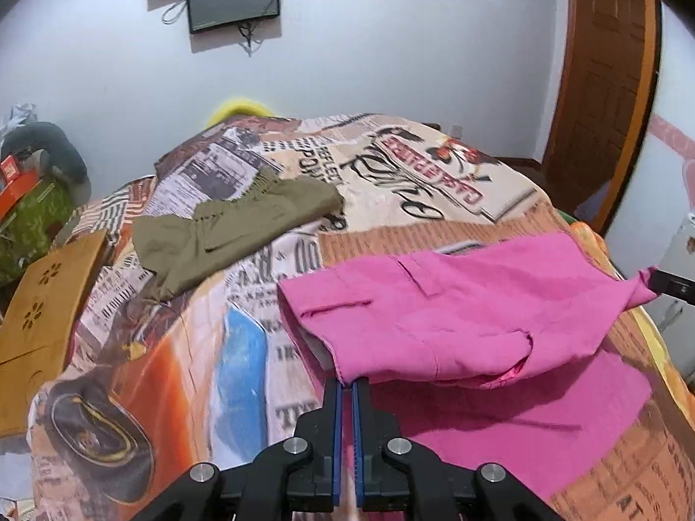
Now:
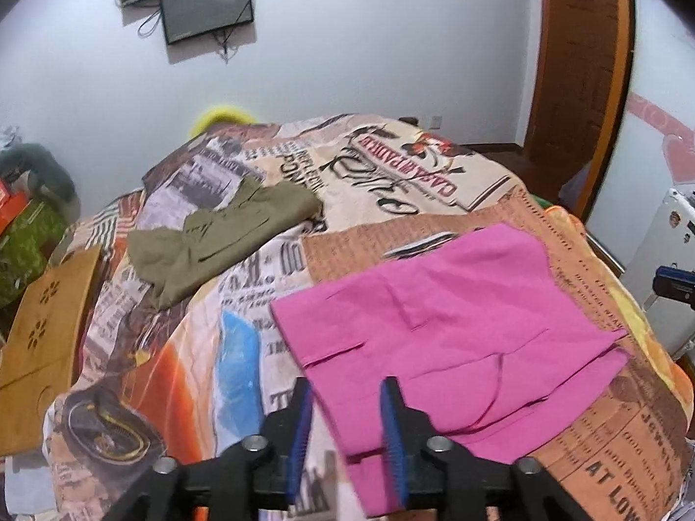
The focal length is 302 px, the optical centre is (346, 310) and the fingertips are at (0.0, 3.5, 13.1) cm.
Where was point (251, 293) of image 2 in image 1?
[261, 290]
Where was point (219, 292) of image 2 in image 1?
[225, 287]
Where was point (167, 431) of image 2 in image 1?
[157, 435]
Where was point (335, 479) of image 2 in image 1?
[346, 512]
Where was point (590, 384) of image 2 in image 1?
[620, 412]
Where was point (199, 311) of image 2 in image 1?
[202, 307]
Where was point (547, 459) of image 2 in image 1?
[578, 492]
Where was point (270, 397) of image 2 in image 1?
[275, 409]
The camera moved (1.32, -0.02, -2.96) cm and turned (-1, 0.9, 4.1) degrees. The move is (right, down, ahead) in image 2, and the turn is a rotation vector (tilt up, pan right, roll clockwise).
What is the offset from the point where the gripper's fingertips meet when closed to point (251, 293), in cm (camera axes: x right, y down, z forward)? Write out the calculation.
Same point in image 1: (261, 290)
Lens distortion: small
Corrected for the turn = (261, 290) rotated by (1, -0.9, -4.1) degrees = (254, 291)
Shift in x = 254 - 251 = 3 px, too small to triangulate
Depth by eye ≈ 34.5 cm
Right of the camera ≈ -11.2 cm
Down from the camera ≈ -2.1 cm
From the fingertips = (right, down, depth) - fingertips = (-11.2, -2.1, 34.5) - (0.0, 3.5, 13.1) = (-11.2, -5.6, 21.4) cm
Would closing now pinch that exact spot? no
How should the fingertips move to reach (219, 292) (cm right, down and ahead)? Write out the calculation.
Same point in image 1: (225, 287)
Lens distortion: small
Corrected for the turn = (225, 287) rotated by (1, -0.9, -4.1) degrees = (218, 290)
Shift in y = 290 - 292 = -2 px, too small to triangulate
Depth by eye ≈ 33.6 cm
Right of the camera ≈ -15.1 cm
Down from the camera ≈ -2.1 cm
From the fingertips = (right, down, depth) - fingertips = (-15.1, -2.1, 33.6) - (0.0, 3.5, 13.1) = (-15.1, -5.6, 20.5) cm
Would closing now pinch that exact spot? no
